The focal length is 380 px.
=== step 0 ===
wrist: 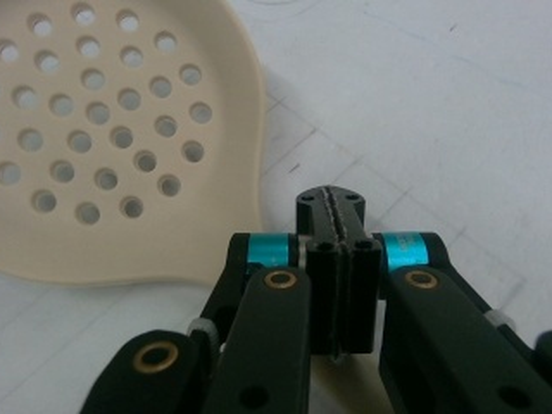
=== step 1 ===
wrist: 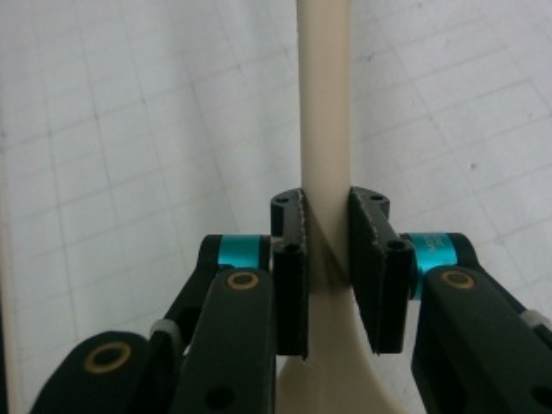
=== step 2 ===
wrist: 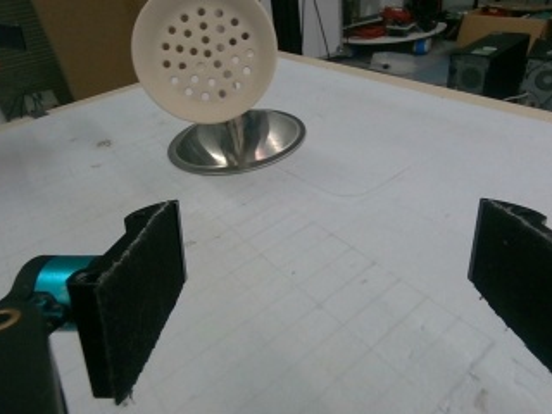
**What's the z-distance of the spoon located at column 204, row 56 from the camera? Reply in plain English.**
Measured from the camera, the spoon located at column 204, row 56 is 12.8in away.

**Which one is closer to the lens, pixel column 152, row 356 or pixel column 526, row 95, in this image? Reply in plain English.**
Between pixel column 152, row 356 and pixel column 526, row 95, the one more in the foreground is pixel column 152, row 356.

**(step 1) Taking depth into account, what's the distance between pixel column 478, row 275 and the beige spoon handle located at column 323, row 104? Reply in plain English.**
Going straight from pixel column 478, row 275 to the beige spoon handle located at column 323, row 104 covers 2.1in.

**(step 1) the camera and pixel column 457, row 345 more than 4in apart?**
no

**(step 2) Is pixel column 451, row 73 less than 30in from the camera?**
no

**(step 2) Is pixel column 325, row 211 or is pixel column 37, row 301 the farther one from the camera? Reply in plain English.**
For pixel column 325, row 211 versus pixel column 37, row 301, the deeper object is pixel column 325, row 211.

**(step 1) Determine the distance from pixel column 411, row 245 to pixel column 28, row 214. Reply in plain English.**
distance from pixel column 411, row 245 to pixel column 28, row 214 is roughly 6.5in

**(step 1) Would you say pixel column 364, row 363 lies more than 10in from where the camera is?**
no

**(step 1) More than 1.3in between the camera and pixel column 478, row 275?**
yes

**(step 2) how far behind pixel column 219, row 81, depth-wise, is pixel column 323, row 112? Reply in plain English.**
The camera's distance to pixel column 323, row 112 is greater than its distance to pixel column 219, row 81 by 3.9in.

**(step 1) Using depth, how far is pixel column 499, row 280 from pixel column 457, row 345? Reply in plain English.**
As the crow flies, pixel column 499, row 280 to pixel column 457, row 345 is 3.8in.

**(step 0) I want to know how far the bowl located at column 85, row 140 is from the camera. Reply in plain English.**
Measured from the camera, the bowl located at column 85, row 140 is 3.9in away.

